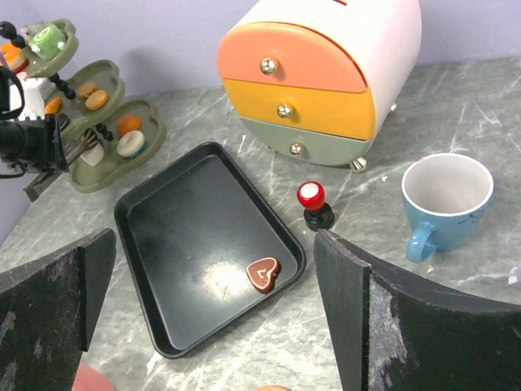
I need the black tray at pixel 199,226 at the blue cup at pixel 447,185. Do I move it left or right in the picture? right
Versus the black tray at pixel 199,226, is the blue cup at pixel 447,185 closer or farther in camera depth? closer
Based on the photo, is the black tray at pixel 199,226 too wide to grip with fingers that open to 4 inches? Yes.
